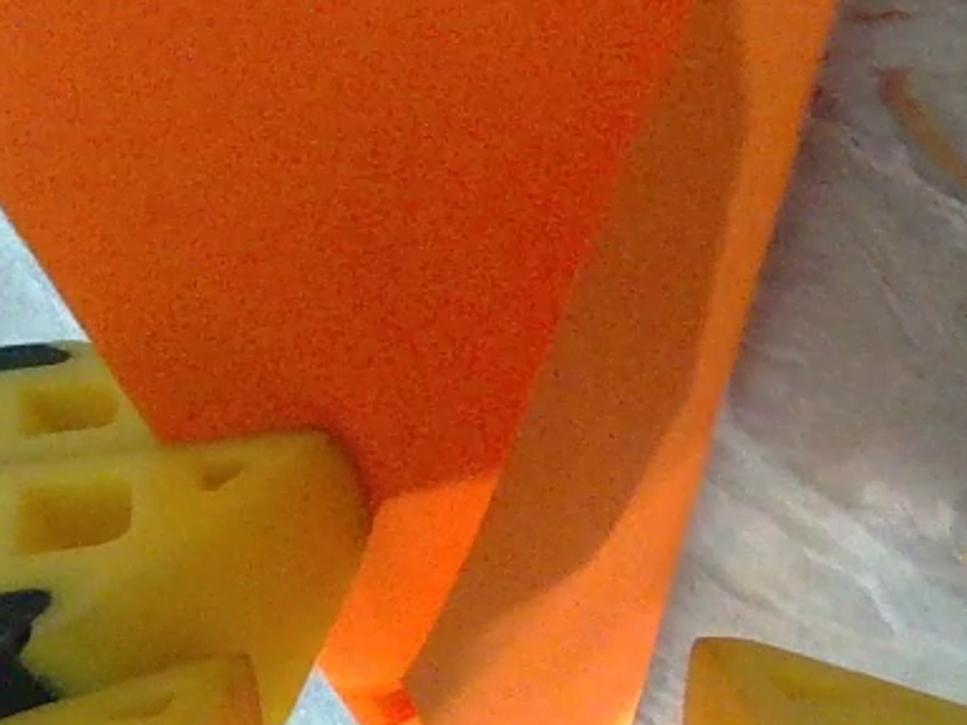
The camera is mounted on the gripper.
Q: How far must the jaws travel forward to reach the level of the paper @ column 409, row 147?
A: 2.0cm from the fingertips.
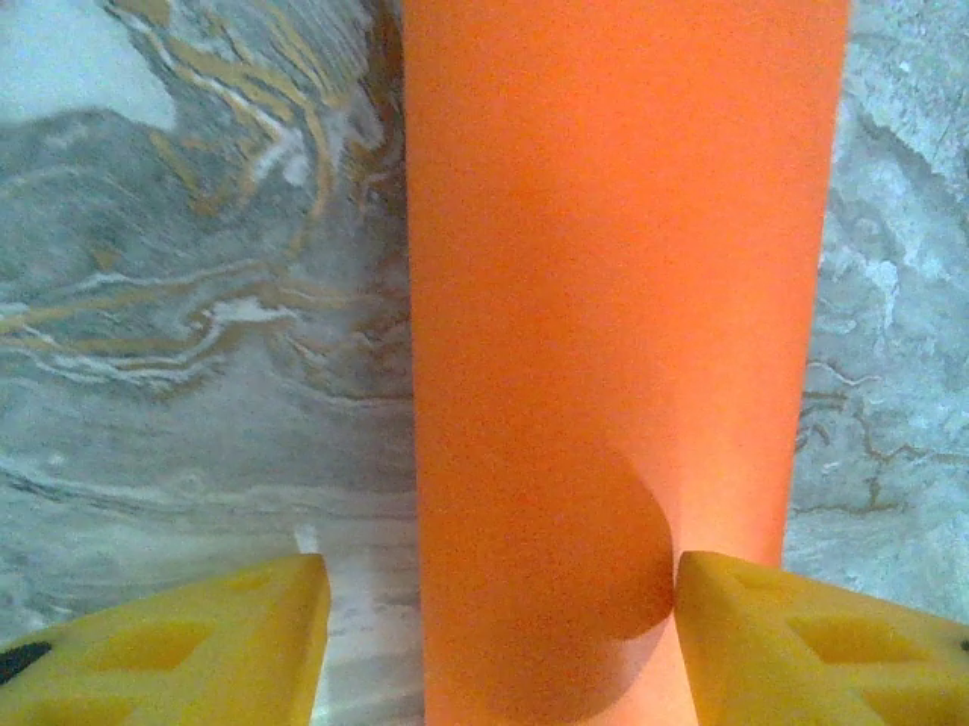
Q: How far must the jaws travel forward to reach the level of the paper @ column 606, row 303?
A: 0.8cm from the fingertips.
